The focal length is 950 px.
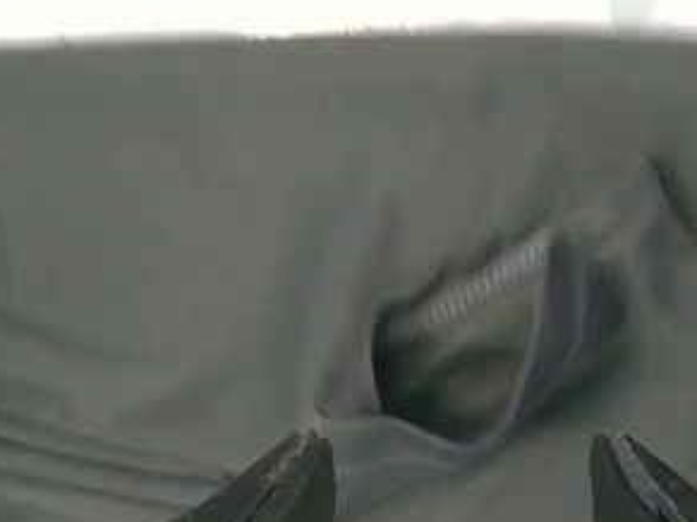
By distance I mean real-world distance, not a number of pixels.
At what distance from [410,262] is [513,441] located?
0.060m

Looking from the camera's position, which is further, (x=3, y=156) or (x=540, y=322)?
(x=3, y=156)

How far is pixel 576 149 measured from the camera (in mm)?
249

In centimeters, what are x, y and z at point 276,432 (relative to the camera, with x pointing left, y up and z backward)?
(2.2, -5.5, -30.2)

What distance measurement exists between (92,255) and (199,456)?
7.6cm

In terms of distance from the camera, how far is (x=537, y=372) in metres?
0.235

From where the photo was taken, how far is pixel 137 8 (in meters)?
0.308

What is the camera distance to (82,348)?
33.3 cm

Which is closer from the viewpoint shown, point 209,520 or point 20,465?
point 209,520

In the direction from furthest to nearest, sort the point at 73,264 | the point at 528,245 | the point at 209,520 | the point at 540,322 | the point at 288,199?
the point at 73,264 → the point at 288,199 → the point at 528,245 → the point at 540,322 → the point at 209,520

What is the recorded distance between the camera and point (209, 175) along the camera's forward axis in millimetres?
303

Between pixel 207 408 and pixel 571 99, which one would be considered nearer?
pixel 571 99

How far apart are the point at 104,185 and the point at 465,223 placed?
0.126 metres

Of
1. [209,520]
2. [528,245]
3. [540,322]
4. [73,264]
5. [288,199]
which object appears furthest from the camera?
[73,264]

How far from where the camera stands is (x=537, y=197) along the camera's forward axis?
0.255 meters

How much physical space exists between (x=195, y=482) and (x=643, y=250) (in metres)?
0.167

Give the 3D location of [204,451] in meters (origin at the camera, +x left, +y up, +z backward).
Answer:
(0.047, -0.063, -0.315)

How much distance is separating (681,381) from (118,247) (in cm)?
18.5

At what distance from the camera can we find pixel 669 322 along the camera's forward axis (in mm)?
242

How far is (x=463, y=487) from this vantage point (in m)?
0.274

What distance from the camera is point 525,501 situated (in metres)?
0.265

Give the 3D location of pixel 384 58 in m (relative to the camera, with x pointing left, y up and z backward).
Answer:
(-0.011, 0.057, -0.272)

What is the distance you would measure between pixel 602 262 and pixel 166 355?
149mm
